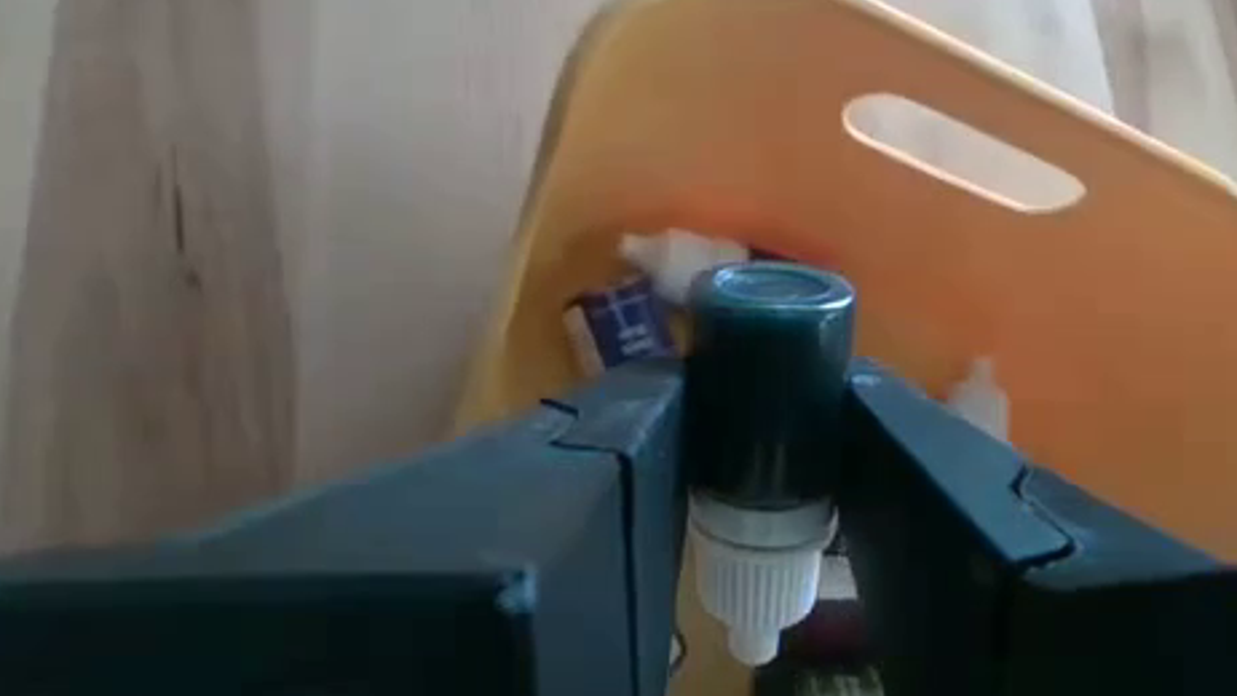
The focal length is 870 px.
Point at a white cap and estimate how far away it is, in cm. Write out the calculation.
Position in the image: (756, 544)
Endpoints: (696, 579), (817, 584)
Apparent span = sqrt((817 - 696)^2 + (584 - 579)^2) = 121 px
Actual span: about 1.4 cm
Distance from the camera = focal length * actual span / apparent span = 870 * 1.4 / 121 = 10.1 cm
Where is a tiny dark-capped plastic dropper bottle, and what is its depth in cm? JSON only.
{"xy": [772, 306], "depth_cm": 9.1}
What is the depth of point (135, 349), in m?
0.148
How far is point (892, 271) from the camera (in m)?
0.186
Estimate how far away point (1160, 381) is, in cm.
16.9
